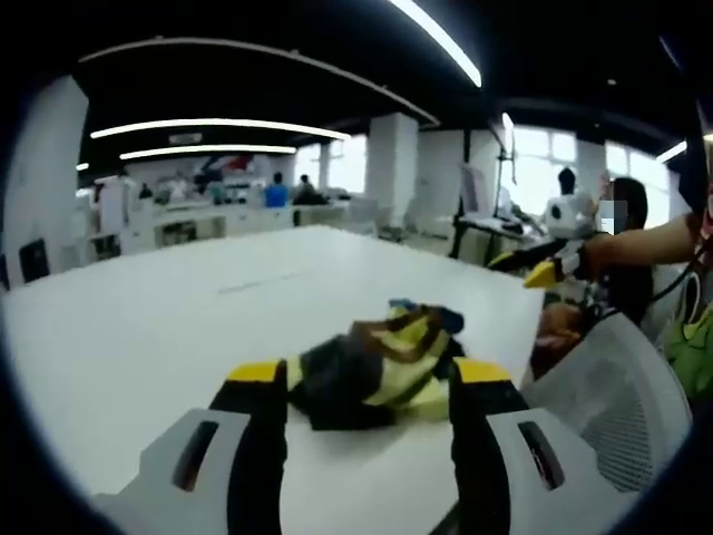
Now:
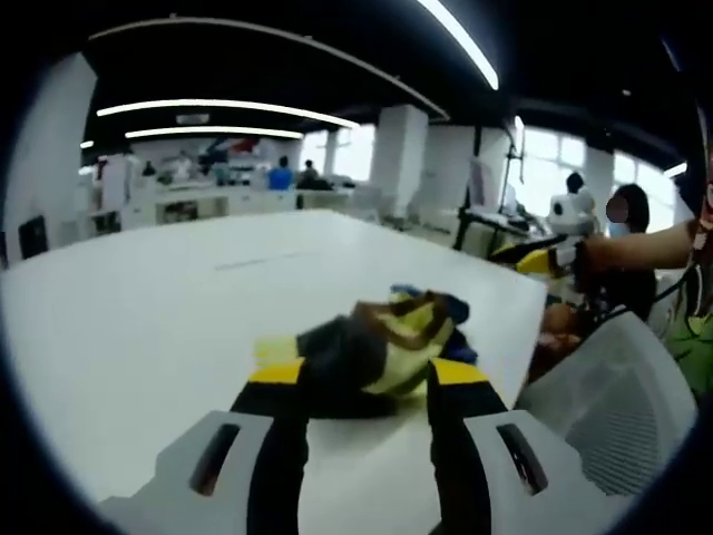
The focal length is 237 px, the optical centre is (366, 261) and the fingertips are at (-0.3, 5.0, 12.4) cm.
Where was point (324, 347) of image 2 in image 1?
[323, 367]
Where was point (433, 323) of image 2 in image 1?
[428, 336]
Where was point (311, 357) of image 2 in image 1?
[310, 376]
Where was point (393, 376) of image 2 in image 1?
[390, 389]
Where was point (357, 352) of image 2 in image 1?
[355, 369]
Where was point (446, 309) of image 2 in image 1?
[439, 322]
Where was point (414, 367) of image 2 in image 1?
[409, 380]
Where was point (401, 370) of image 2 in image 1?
[397, 383]
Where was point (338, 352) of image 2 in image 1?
[337, 371]
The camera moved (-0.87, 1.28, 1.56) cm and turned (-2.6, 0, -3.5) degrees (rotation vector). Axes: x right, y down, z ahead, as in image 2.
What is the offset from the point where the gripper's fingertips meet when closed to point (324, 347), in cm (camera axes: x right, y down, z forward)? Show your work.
Same point in image 1: (323, 367)
Lens distortion: small
Corrected for the turn = (323, 367) rotated by (2.6, 0, 3.5) degrees = (318, 352)
Disparity in x = 318 - 324 = -6 px, too small to triangulate
Estimated depth ≈ 19.6 cm
Right of the camera ≈ -3.6 cm
Down from the camera ≈ 7.5 cm
Offset = (right, down, depth) - fingertips = (-3.6, 7.5, 19.6) - (-0.3, 5.0, 12.4) = (-3.3, 2.5, 7.2) cm
Between the fingers? no
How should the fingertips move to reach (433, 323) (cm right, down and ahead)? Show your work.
Same point in image 1: (428, 336)
Lens distortion: too large to triangulate
Estimated depth ≈ 27.3 cm
Right of the camera ≈ 8.2 cm
Down from the camera ≈ 7.6 cm
Offset = (right, down, depth) - fingertips = (8.2, 7.6, 27.3) - (-0.3, 5.0, 12.4) = (8.5, 2.6, 14.9) cm
Between the fingers? no
